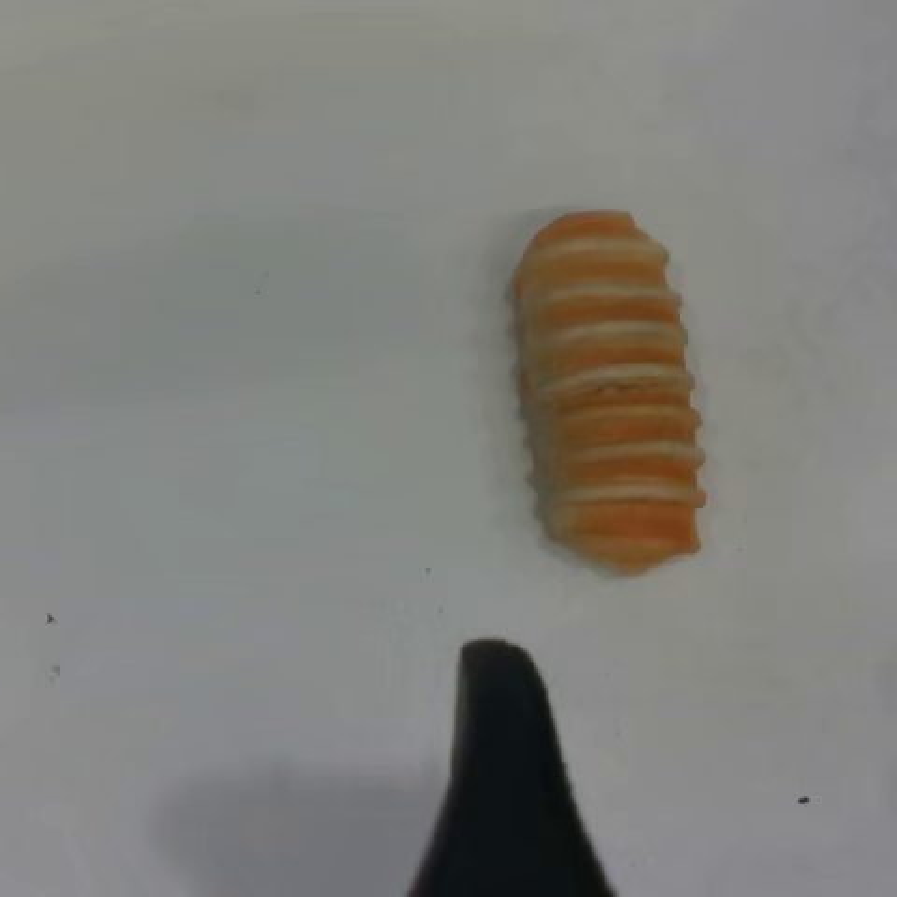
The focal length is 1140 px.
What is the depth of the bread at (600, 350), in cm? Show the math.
Actual span ≈ 14.9 cm
Opposite edges: (577, 211), (637, 573)
Span in pixels = √((637 − 577)² + (573 − 211)²) = 367 px
Depth = focal length × actual span ÷ span in pixels = 1140 × 14.9 ÷ 367 = 46.3 cm
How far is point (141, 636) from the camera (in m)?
0.461
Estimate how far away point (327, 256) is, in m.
0.504
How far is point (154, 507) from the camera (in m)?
0.475
